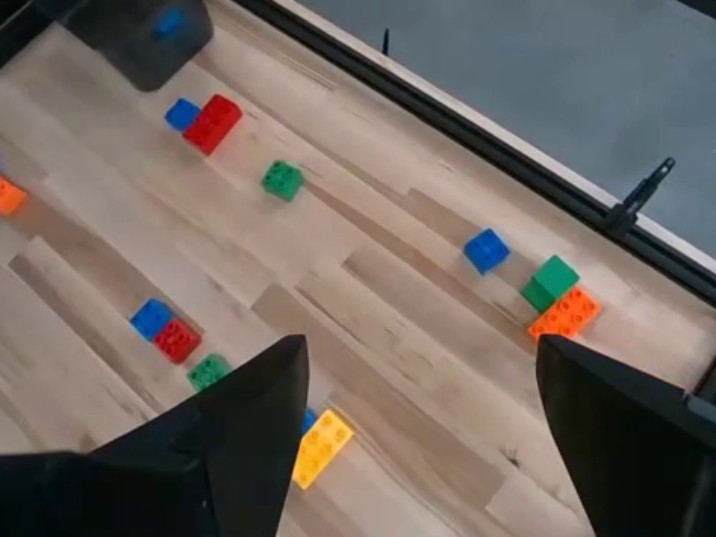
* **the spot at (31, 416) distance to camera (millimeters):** 495
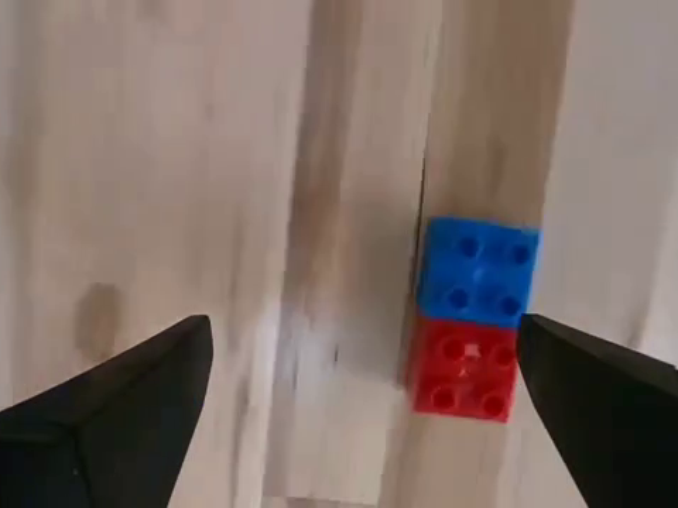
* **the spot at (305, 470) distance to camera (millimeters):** 174
